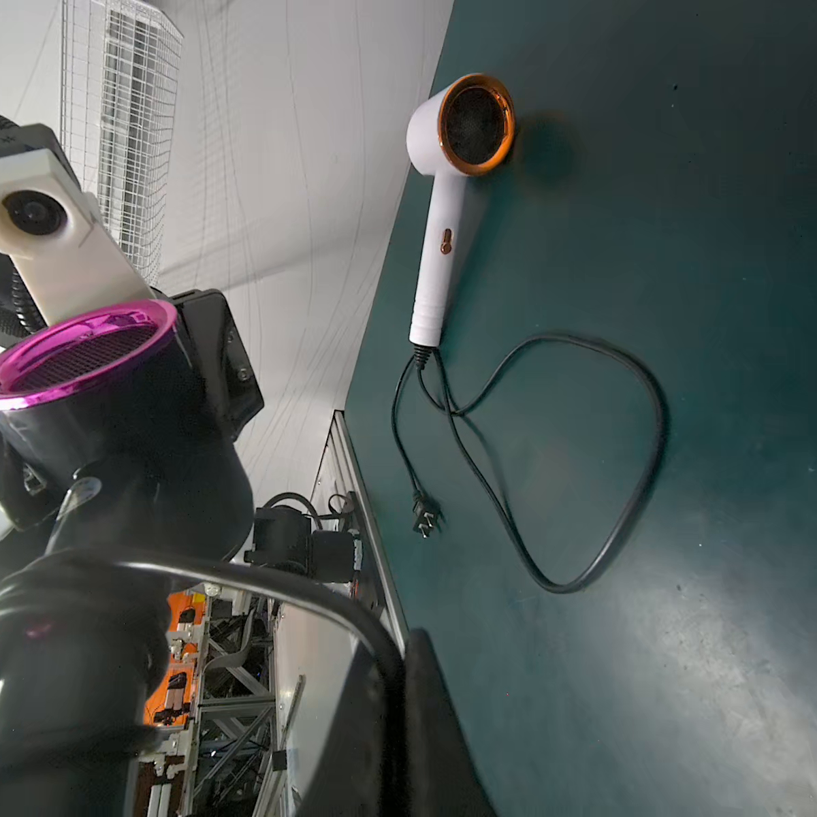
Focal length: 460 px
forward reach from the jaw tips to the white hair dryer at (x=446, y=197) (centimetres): 43.6
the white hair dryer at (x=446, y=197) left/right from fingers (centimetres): 5.5 to the right
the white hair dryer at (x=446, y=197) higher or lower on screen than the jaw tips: higher
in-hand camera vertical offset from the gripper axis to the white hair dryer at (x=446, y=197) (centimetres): 5.0 up
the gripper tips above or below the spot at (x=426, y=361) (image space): below
